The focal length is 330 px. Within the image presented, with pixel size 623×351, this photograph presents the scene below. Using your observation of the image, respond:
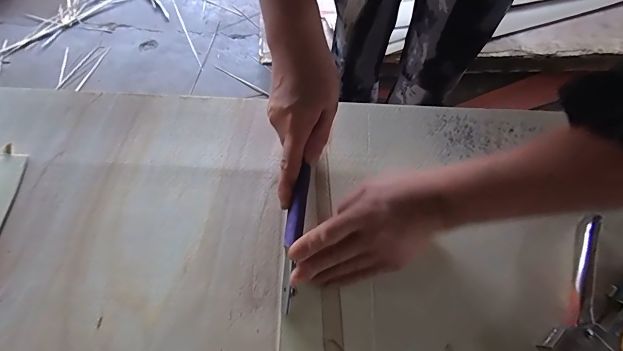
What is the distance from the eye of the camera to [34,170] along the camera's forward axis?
0.35 meters

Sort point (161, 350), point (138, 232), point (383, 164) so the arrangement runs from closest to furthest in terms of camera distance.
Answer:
point (161, 350), point (138, 232), point (383, 164)

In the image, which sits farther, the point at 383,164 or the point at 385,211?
the point at 383,164

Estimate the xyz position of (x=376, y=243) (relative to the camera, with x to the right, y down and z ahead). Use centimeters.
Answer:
(5.9, 6.1, 29.4)

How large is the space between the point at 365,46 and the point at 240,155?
482mm

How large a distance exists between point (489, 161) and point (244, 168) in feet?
0.81

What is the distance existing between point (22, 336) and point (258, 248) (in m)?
0.22

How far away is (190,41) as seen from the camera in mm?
1366

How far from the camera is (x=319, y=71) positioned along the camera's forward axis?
1.011ft

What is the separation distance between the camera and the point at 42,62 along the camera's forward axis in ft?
4.42

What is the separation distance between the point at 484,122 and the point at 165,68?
1254mm

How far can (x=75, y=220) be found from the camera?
0.34 m

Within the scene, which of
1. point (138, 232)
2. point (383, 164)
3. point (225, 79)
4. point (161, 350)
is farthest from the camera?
point (225, 79)

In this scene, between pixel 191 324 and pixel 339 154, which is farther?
pixel 339 154

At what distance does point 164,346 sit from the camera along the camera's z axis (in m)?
0.29

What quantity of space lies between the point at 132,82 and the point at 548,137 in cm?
137.4

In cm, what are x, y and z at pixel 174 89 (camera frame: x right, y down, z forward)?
(-52.8, -33.1, 125.1)

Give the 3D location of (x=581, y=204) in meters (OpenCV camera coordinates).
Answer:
(0.218, 0.023, 0.262)

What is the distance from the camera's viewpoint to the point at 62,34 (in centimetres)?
140.0

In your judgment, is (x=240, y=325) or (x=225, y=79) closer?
(x=240, y=325)

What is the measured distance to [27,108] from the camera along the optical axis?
379 mm

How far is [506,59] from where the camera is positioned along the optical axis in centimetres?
121.5

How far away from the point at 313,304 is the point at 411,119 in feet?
0.81
